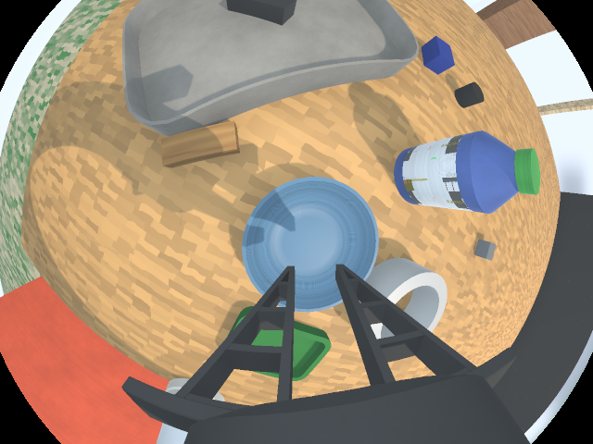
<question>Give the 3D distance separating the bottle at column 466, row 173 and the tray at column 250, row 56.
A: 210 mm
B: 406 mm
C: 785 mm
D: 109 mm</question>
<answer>A: 210 mm</answer>
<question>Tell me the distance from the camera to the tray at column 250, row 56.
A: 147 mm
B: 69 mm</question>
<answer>A: 147 mm</answer>
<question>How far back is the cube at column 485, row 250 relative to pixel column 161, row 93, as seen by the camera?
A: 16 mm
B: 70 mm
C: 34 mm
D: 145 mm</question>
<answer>B: 70 mm</answer>
